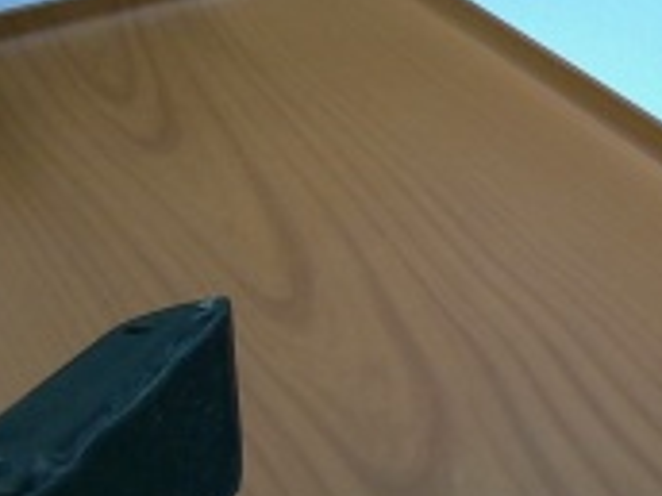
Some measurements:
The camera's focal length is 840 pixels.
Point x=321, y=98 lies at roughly 33.1 cm from the camera.
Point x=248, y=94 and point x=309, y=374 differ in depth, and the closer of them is point x=309, y=374.
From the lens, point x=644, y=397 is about 20.6 cm away.
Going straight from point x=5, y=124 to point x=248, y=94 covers 8.5 cm.
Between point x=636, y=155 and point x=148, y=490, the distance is 24.6 cm.
